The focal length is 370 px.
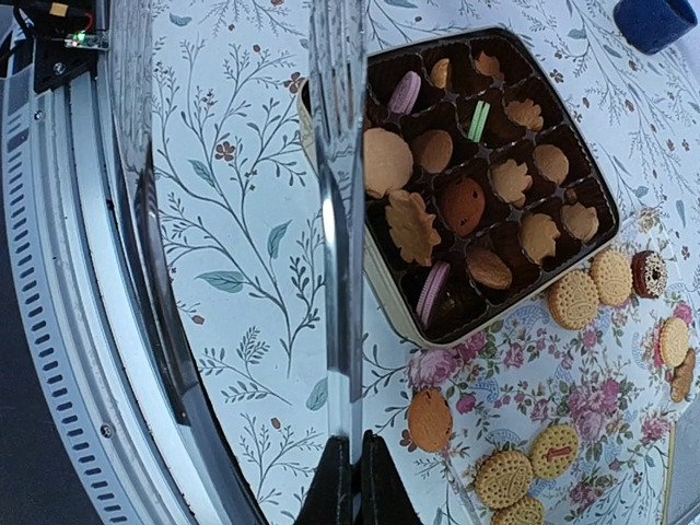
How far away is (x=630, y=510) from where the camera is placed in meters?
0.248

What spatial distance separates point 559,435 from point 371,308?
0.601 feet

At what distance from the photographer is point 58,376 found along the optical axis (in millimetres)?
215

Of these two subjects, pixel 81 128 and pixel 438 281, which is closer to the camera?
pixel 438 281

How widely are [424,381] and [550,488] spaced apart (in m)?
0.159

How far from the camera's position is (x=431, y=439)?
21.8 cm

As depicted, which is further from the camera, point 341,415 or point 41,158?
point 41,158

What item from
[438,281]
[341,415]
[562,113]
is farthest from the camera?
[562,113]

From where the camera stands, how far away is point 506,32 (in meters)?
0.232

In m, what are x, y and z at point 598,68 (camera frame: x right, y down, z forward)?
(0.269, -0.208, 0.307)

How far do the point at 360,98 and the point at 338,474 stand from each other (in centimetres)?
8.1

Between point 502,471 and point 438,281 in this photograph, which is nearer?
point 438,281

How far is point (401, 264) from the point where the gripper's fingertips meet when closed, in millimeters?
135

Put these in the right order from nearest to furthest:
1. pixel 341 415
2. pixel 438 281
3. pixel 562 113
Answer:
pixel 341 415 < pixel 438 281 < pixel 562 113

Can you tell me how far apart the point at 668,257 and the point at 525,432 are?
223 mm

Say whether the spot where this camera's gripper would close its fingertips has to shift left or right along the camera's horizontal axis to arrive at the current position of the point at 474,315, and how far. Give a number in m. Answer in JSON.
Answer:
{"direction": "right", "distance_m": 0.070}

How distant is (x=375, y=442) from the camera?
8.6 centimetres

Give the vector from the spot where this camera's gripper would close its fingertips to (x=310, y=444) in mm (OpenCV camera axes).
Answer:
(-30, 73, 139)

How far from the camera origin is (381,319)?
248mm

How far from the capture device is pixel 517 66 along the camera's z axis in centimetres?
24.2

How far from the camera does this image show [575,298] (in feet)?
0.824

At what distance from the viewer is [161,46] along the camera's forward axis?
0.258 meters

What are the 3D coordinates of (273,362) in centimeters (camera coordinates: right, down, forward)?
(-5.1, 6.8, 23.8)

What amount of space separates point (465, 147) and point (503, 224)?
0.181ft

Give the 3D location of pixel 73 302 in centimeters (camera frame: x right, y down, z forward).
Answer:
(-20.8, 3.2, 22.5)

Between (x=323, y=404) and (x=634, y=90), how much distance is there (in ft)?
1.495

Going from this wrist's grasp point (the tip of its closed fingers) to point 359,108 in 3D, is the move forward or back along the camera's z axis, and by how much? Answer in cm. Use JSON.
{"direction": "back", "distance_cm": 2.0}
